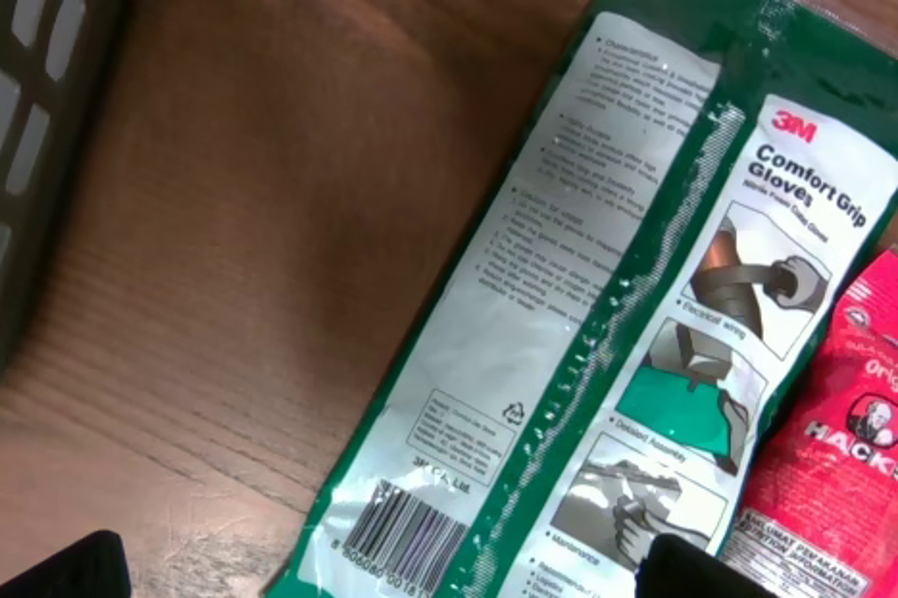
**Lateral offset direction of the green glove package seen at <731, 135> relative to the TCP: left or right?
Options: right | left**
right

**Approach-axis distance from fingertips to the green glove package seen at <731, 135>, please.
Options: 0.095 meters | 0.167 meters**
0.167 meters

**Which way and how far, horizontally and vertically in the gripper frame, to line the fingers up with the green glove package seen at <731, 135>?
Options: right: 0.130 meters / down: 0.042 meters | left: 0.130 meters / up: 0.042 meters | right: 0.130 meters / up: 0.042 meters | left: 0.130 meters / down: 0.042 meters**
right: 0.130 meters / up: 0.042 meters

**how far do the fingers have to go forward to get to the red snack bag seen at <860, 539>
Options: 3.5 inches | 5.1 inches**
3.5 inches

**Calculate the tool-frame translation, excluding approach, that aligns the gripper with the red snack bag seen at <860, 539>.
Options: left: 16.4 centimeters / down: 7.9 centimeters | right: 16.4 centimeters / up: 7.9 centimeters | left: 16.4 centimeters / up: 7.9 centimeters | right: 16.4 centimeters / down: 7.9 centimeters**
right: 16.4 centimeters / down: 7.9 centimeters

